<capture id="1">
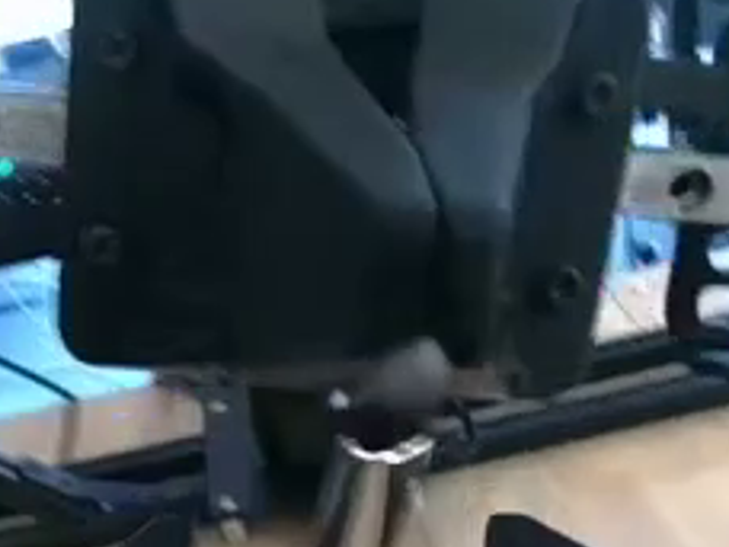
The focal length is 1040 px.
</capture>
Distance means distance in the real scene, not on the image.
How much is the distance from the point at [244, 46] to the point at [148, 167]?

Approximately 2.4 centimeters

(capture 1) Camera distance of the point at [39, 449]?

Approximately 69.8 centimeters

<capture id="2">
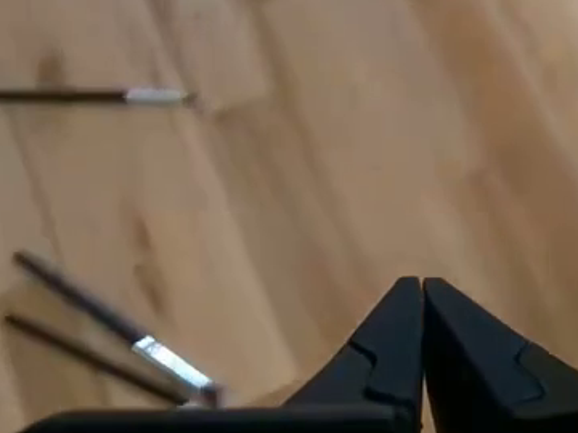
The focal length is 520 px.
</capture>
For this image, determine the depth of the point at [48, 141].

Approximately 30.7 centimeters

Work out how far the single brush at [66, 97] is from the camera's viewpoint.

Approximately 30.9 centimeters

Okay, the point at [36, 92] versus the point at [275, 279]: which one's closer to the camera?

The point at [275, 279]

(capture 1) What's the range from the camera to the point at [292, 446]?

Approximately 61.5 centimeters

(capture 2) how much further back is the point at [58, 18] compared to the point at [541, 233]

Approximately 7.9 centimeters

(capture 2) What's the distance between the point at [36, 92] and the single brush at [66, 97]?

Approximately 1.8 centimeters

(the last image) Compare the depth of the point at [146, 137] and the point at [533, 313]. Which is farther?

The point at [146, 137]

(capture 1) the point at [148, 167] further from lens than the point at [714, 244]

No

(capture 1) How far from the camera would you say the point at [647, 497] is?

Approximately 57.9 centimeters

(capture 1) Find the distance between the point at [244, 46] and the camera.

Approximately 11.6 centimeters

